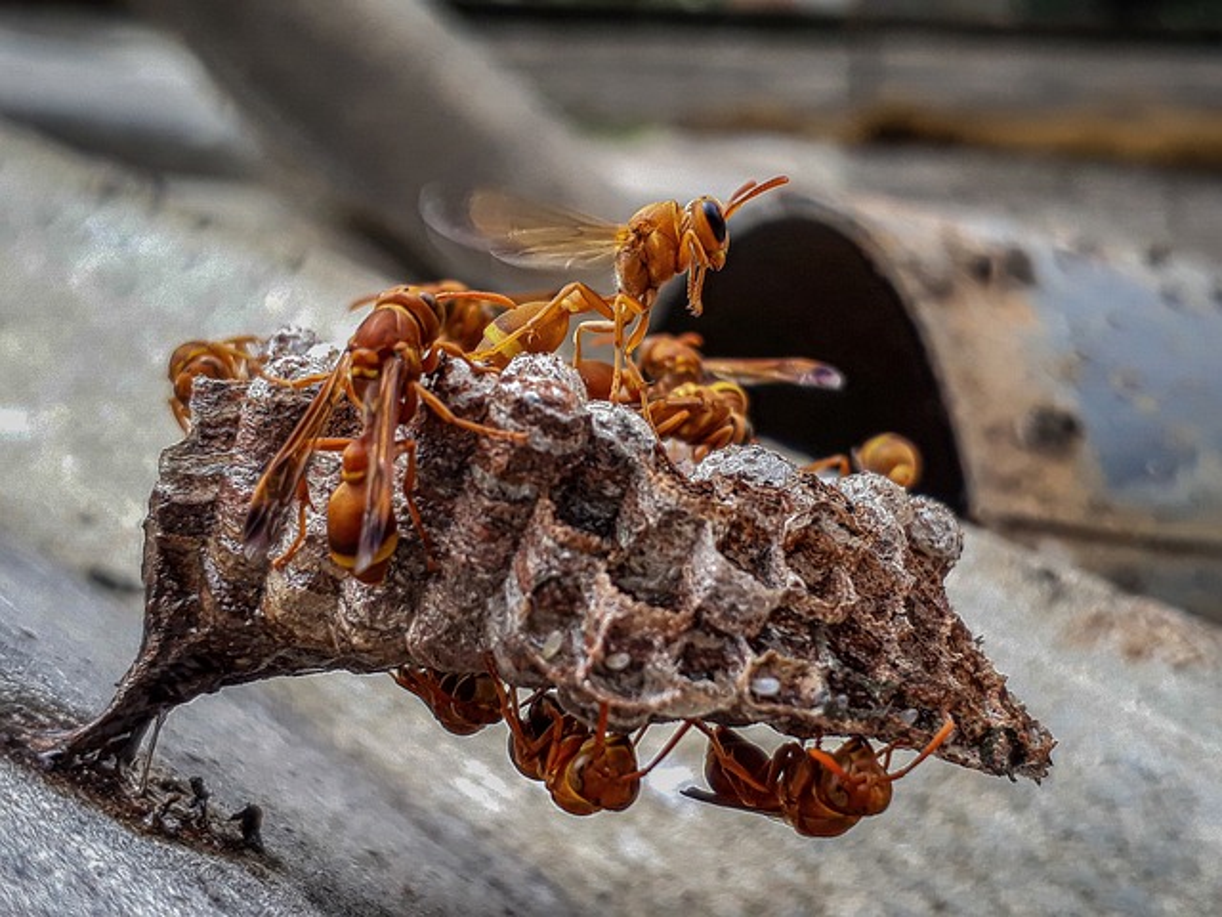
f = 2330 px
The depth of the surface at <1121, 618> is 17.5 centimetres.
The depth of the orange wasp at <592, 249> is 12.7 centimetres.
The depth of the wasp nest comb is 10.9 centimetres.
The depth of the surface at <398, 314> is 11.2 centimetres.
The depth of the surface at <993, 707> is 11.7 centimetres.
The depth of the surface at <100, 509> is 17.4 centimetres.
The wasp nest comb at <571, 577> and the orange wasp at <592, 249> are 2.4 centimetres apart.
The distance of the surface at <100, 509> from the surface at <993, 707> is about 8.1 centimetres.
